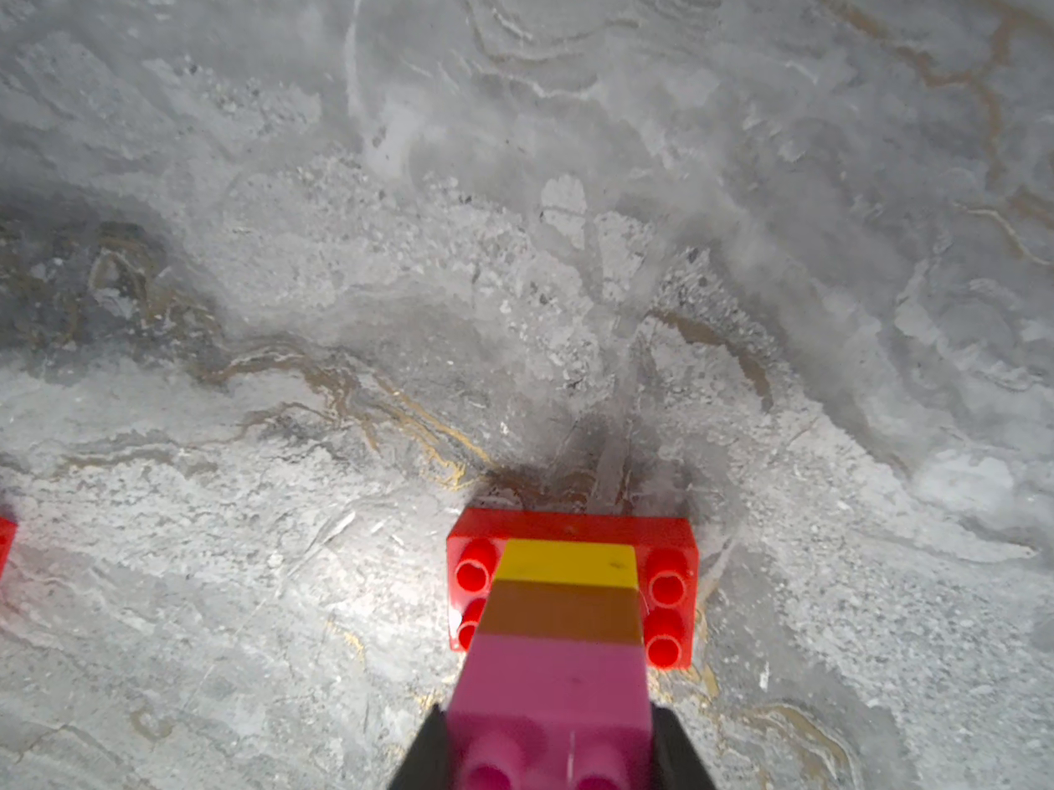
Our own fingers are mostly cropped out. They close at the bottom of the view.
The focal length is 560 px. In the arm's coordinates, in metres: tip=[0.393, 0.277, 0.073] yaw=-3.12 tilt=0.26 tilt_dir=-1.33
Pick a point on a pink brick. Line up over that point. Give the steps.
Pink brick: at (548, 680)
Where the gripper would land: (559, 744)
Gap right in the image ~ -0.002 m
Gap up in the image ~ 0.011 m
Image right, in the arm's axes = (cos(yaw), sin(yaw)) = (cos(-3.12), sin(-3.12)) = (-1.000, -0.022)
Image up, in the arm's axes = (-sin(yaw), cos(yaw)) = (0.022, -1.000)
Move = gap right * image right + gap up * image up = -0.002 * (-1.000, -0.022) + 0.011 * (0.022, -1.000) = (0.002, -0.011) m
New position = tip + move = (0.393, 0.277) + (0.002, -0.011) = (0.395, 0.266) m
Length of the move = sqrt(0.002**2 + (-0.011)**2) = 0.011 m
Lined up already (within 0.02 m)? 0.011 < 0.02, so yes
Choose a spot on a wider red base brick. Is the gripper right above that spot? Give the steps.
Wider red base brick: at (566, 528)
Where the gripper would land: (559, 744)
Gap right in the image ~ -0.002 m
Gap up in the image ~ 0.013 m
Image right, in the arm's axes = (cos(yaw), sin(yaw)) = (cos(-3.12), sin(-3.12)) = (-1.000, -0.022)
Image up, in the arm's axes = (-sin(yaw), cos(yaw)) = (0.022, -1.000)
Move = gap right * image right + gap up * image up = -0.002 * (-1.000, -0.022) + 0.013 * (0.022, -1.000) = (0.002, -0.013) m
New position = tip + move = (0.393, 0.277) + (0.002, -0.013) = (0.395, 0.264) m
Length of the move = sqrt(0.002**2 + (-0.013)**2) = 0.013 m
Lined up (within 0.02 m)? 0.013 < 0.02, so yes
